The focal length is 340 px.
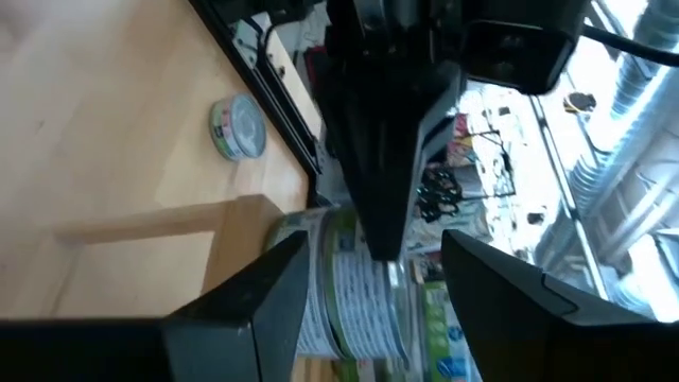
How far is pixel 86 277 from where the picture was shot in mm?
257

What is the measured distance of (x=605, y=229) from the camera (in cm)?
362.2

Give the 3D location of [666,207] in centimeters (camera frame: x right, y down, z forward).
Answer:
(279.8, 13.9, 288.6)

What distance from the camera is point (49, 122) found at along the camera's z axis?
0.246 metres

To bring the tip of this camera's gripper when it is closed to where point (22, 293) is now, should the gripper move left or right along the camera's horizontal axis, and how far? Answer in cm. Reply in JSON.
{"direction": "left", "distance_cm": 20.9}

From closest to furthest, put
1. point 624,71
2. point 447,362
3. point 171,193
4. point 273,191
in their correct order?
point 447,362 < point 171,193 < point 273,191 < point 624,71

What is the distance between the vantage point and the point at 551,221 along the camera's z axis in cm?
405.3

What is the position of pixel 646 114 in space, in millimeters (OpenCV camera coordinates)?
(2628, -649, 2884)

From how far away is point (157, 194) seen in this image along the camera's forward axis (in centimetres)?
33.3

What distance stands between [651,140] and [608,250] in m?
1.160

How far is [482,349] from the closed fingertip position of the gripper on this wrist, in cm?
4.2

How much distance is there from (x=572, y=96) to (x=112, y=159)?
4.631 metres

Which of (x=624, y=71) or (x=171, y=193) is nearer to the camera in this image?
(x=171, y=193)

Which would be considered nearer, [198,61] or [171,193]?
[171,193]

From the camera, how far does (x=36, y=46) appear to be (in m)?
0.245

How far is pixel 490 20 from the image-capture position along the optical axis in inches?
6.34

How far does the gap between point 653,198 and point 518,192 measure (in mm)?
1303

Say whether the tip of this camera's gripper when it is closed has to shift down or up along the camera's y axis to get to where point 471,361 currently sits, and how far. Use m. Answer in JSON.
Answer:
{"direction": "down", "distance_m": 0.095}

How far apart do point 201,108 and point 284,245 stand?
372 mm

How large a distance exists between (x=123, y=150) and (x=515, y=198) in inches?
179.96

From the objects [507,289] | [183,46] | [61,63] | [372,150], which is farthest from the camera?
[183,46]

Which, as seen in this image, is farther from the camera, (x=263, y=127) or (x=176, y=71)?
(x=263, y=127)

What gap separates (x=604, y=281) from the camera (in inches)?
131.17

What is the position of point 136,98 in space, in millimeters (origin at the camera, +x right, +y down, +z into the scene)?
(-187, -88, 323)

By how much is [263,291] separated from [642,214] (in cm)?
419.6

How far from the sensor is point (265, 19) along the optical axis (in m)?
0.502

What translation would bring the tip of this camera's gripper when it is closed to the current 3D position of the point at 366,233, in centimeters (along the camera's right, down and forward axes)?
(0.3, 0.0, 4.2)
